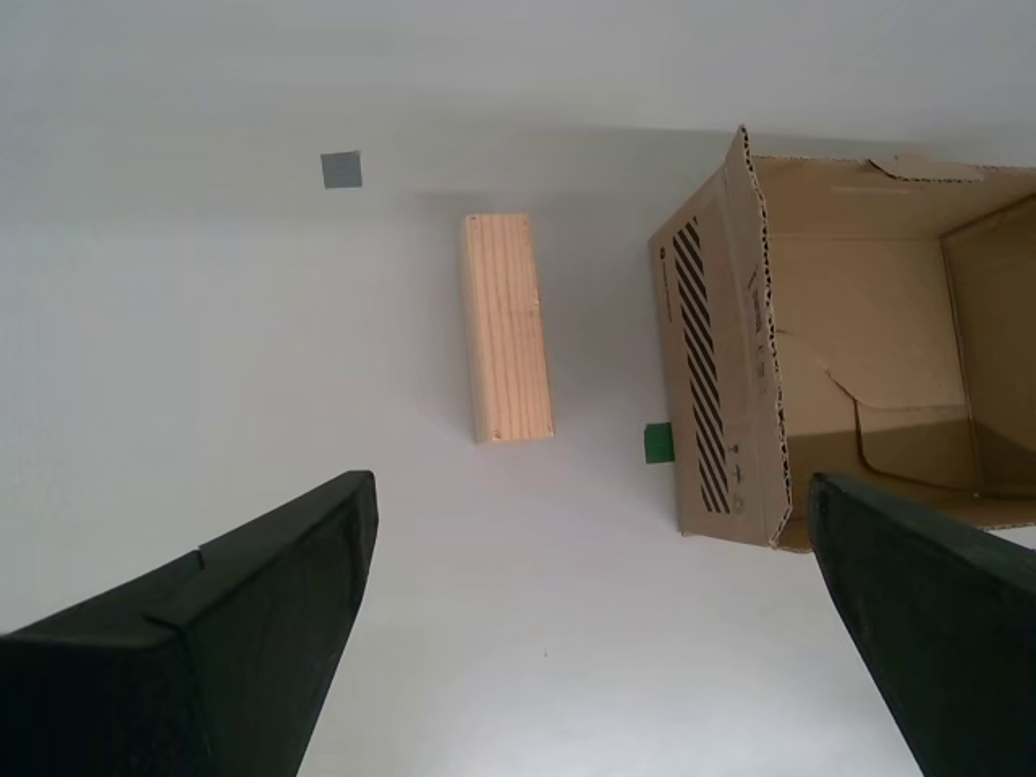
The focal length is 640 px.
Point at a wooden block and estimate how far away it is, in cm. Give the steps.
Position in the image: (497, 266)
Edge pixels: (495, 215), (515, 439)
Apparent size = √((515 − 495)² + (439 − 215)²) = 225 px
True size ≈ 12.4 cm
Depth = focal length × true size ÷ apparent size = 640 × 12.4 ÷ 225 = 35.3 cm
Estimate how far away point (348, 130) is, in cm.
40.4
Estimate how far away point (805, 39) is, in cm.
47.1
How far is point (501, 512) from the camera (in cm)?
39.1
